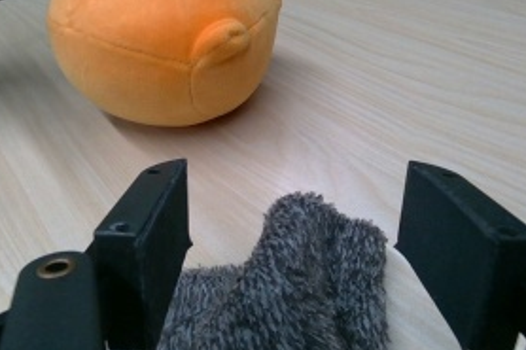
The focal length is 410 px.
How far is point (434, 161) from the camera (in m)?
0.230
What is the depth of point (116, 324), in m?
0.074
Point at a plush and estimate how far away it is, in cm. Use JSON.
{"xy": [157, 31], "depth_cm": 21.5}
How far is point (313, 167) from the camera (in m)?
0.239
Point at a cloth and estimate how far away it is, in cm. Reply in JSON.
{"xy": [309, 292], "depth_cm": 12.7}
